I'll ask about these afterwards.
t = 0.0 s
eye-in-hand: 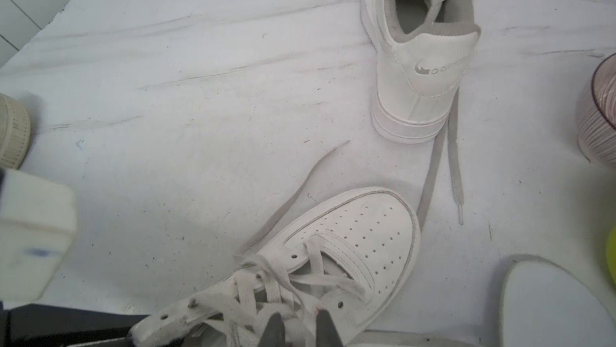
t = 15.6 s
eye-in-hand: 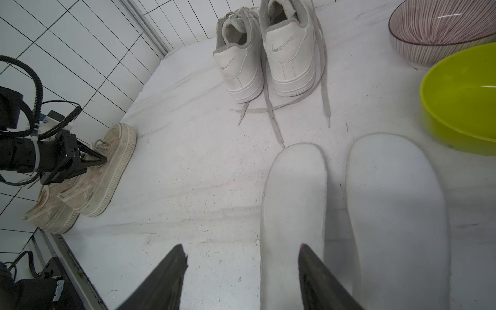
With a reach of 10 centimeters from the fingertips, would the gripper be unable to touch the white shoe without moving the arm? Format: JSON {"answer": true}
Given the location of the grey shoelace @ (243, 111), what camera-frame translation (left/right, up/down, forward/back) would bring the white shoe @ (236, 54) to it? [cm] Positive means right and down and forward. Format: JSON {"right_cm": 1.3, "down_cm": 7.6, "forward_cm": 7.0}
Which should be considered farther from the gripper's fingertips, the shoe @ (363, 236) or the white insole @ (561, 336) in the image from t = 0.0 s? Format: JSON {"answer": "white insole"}
